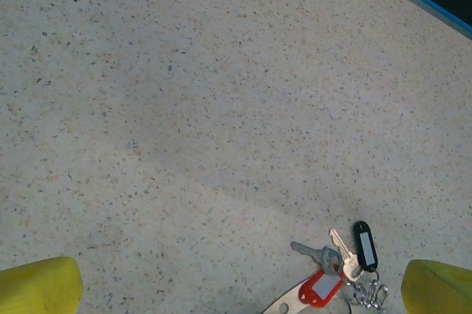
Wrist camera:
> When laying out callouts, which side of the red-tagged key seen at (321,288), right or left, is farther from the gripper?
right
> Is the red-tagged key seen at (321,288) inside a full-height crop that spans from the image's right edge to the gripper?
yes
